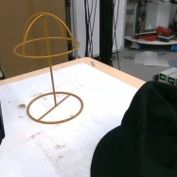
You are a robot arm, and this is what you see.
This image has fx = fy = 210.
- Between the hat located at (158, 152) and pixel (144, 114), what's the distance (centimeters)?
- Roughly 6.6 centimeters.
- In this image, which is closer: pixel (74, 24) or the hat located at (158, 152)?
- the hat located at (158, 152)
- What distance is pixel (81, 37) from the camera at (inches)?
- Depth: 92.8 inches.
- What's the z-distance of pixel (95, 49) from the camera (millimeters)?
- About 2445 millimeters from the camera.
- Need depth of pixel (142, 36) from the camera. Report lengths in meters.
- 3.166 meters.
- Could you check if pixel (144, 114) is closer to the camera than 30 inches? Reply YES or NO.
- YES
